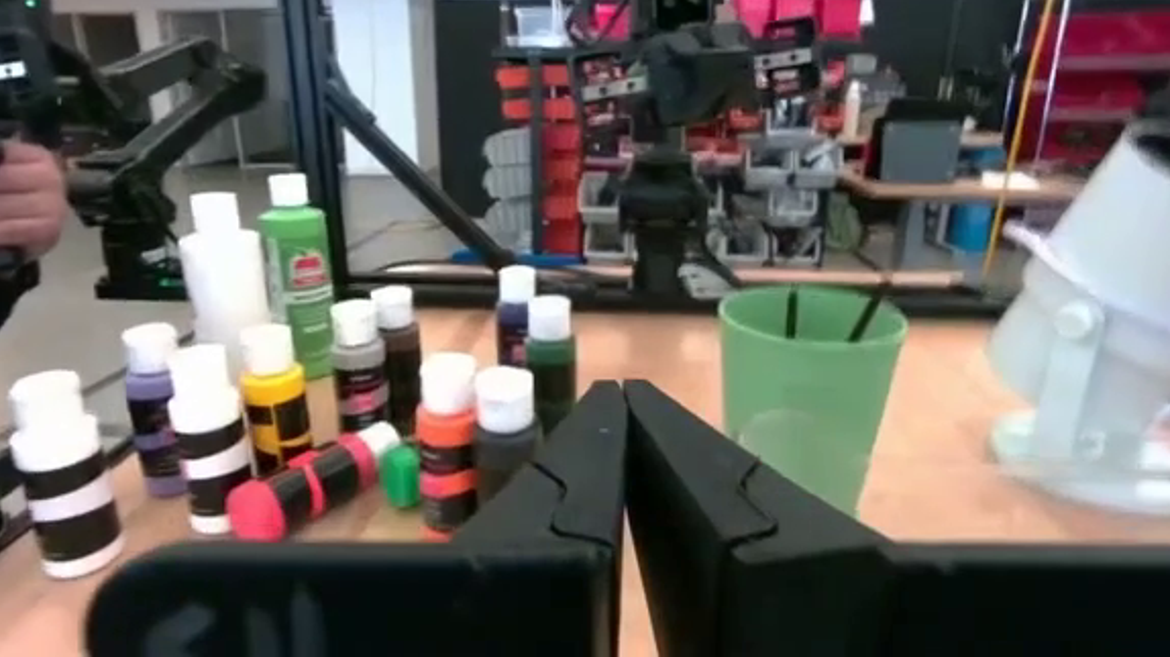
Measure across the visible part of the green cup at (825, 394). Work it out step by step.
Real span ≈ 7.2 cm
Opposite edges: (722, 365), (882, 411)
Span in pixels = √((882 - 722)² + (411 - 365)²) = 166 px
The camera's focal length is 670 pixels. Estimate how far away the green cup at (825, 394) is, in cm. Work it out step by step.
Distance from the camera = focal length × real span / span in pixels = 670 × 7.2 / 166 = 29.1 cm
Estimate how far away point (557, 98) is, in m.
2.082
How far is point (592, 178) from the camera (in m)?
2.049
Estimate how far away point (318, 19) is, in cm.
61.0
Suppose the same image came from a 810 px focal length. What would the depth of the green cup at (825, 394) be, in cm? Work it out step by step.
Distance from the camera = focal length × real span / span in pixels = 810 × 7.2 / 166 = 35.1 cm
